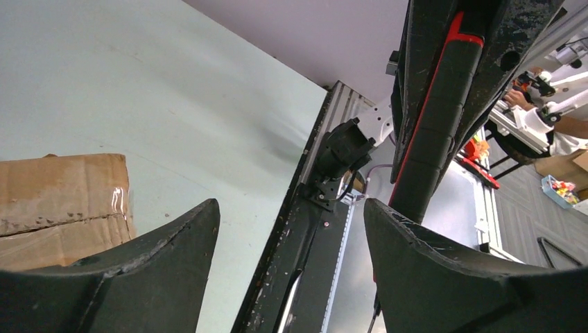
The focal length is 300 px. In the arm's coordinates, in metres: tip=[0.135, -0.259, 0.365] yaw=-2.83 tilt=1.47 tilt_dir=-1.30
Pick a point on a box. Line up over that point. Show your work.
Box: pixel (66, 220)
Going straight down, the gripper lands at: (190, 305)
Error right in the picture ≈ -0.127 m
Error up in the picture ≈ 0.025 m
Picture right, in the arm's axes = (cos(yaw), sin(yaw)) = (cos(-2.83), sin(-2.83)) = (-0.952, -0.307)
Picture up, in the arm's axes = (-sin(yaw), cos(yaw)) = (0.307, -0.952)
Move = error right · picture right + error up · picture up = -0.127 · (-0.952, -0.307) + 0.025 · (0.307, -0.952) = (0.129, 0.015) m
Goal = tip + move = (0.135, -0.259) + (0.129, 0.015) = (0.264, -0.244) m
Length of the move = √(0.129² + 0.015²) = 0.130 m
Lined up before the move (within 0.02 m)? 0.130 ≥ 0.02, so no
